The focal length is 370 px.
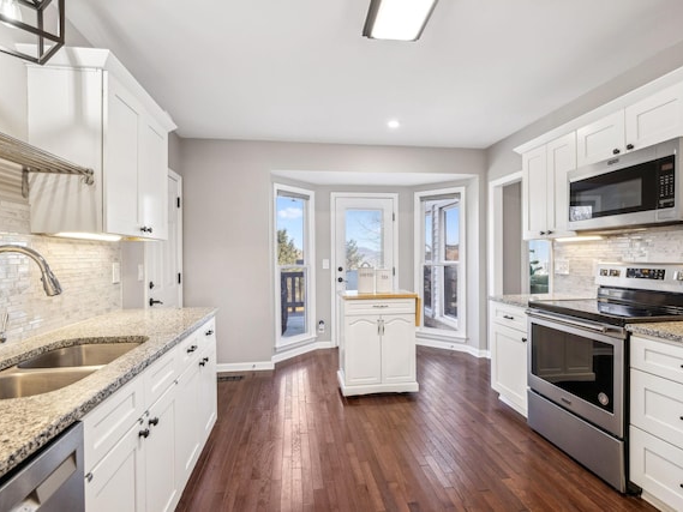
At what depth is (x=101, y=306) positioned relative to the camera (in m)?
2.37

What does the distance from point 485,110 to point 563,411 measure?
2504mm

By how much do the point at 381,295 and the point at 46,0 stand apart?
2.66 m

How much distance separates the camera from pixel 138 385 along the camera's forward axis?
1369mm

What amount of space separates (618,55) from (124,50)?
125 inches

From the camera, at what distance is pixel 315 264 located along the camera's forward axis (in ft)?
15.8

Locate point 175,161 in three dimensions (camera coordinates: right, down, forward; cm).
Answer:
(-168, -96, 377)

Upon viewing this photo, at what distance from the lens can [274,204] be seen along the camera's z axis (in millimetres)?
4324

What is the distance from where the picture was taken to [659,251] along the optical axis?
2.34 meters

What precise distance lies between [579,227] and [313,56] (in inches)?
85.2

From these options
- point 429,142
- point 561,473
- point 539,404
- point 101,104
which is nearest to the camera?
point 101,104

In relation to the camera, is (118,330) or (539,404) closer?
(118,330)

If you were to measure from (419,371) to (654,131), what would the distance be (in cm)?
288

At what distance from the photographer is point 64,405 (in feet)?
3.21

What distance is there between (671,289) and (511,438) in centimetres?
137

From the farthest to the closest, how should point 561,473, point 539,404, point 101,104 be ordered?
point 539,404 > point 561,473 > point 101,104

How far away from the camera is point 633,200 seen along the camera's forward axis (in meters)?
2.17

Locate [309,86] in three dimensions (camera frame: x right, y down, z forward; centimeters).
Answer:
(-25, -129, 281)

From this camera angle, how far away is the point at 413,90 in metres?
2.88

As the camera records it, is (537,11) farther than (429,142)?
No

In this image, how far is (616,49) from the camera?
2.30m

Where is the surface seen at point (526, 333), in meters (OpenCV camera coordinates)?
(1.38, 0.58, 2.72)

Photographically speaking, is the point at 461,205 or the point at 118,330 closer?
the point at 118,330
